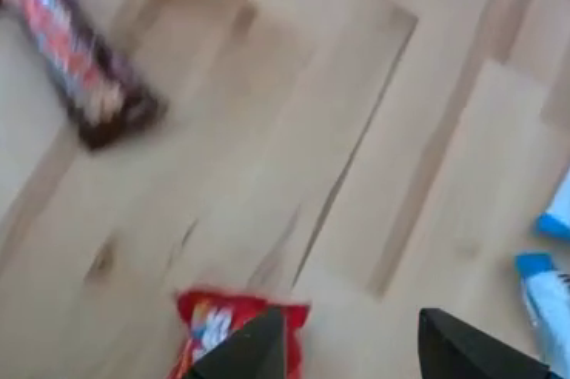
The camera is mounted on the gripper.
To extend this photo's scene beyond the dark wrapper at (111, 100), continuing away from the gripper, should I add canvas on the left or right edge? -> Left.
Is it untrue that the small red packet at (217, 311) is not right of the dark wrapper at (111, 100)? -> Yes.
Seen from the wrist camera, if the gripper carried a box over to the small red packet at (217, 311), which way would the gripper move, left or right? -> Left.
